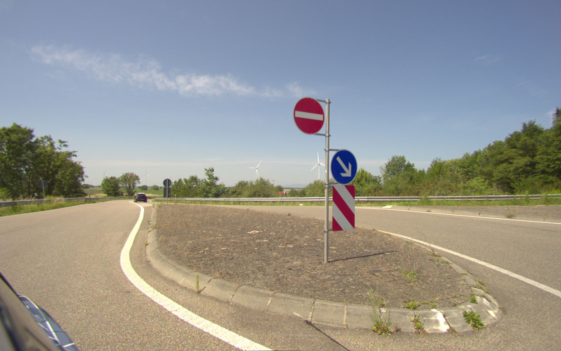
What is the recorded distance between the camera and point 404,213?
12977 mm

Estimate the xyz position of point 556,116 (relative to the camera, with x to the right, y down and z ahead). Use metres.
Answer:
(26.57, -5.35, 27.63)

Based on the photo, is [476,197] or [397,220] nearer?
[397,220]

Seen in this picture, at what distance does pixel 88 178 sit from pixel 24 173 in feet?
71.2

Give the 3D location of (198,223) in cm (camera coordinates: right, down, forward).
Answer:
(-257, 157, 965)

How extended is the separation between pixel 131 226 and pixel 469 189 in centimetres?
2497

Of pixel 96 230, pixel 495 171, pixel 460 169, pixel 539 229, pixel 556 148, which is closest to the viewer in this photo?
pixel 539 229

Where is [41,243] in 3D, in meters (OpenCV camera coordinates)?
(-5.85, 1.67, 7.26)

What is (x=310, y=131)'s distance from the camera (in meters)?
4.63

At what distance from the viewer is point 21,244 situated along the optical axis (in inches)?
279

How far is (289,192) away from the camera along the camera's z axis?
59.5 meters

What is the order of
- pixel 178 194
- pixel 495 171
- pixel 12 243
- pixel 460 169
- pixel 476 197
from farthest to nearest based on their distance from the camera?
1. pixel 460 169
2. pixel 178 194
3. pixel 495 171
4. pixel 476 197
5. pixel 12 243

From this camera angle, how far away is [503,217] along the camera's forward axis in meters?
11.0

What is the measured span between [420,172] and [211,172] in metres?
50.5

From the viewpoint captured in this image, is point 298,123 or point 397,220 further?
point 397,220

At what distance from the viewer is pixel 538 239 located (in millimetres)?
7018

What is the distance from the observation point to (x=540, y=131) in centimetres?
2967

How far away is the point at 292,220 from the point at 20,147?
3260 centimetres

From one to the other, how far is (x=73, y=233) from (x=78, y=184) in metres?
56.4

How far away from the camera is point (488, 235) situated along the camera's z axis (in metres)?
7.44

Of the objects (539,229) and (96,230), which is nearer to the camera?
(539,229)

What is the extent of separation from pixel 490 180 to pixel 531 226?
94.5 feet

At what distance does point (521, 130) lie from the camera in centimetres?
3063
